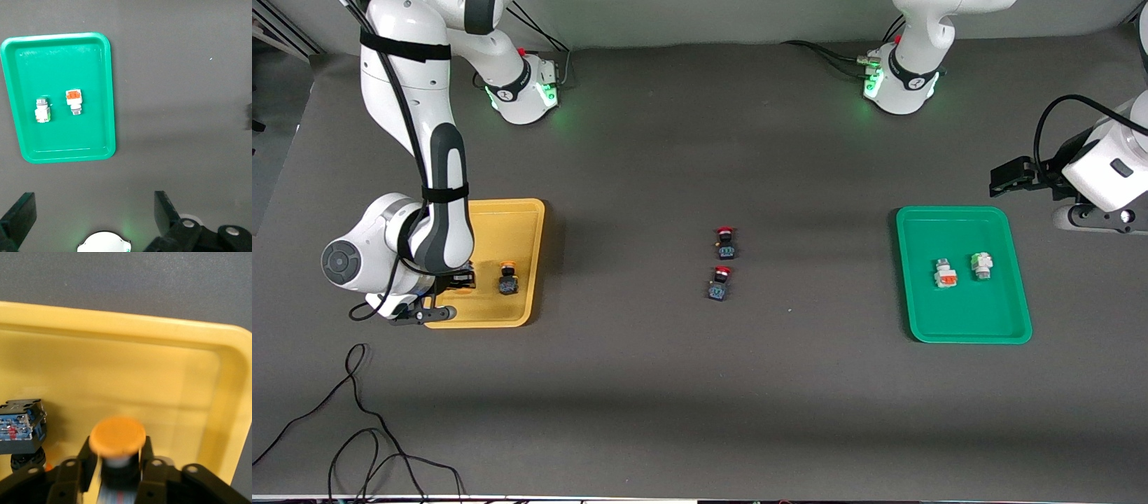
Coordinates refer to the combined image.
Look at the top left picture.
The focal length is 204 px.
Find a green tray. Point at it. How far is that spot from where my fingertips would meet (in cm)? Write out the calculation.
Where the fingertips would meet: pixel (96, 205), depth ≈ 16.4 cm
Green tray: pixel (65, 142), depth ≈ 58.6 cm
Ahead = object depth - fingertip depth = 58.6 - 16.4 = 42.2 cm
Right of the fingertips ≈ -11.4 cm
Down from the fingertips ≈ -2.1 cm
Total distance = √(ahead² + right² + down²) = √(42.2² + (-11.4)² + (-2.1)²) = 43.8 cm
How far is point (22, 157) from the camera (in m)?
0.598
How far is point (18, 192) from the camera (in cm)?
63.6
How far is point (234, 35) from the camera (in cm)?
50.7
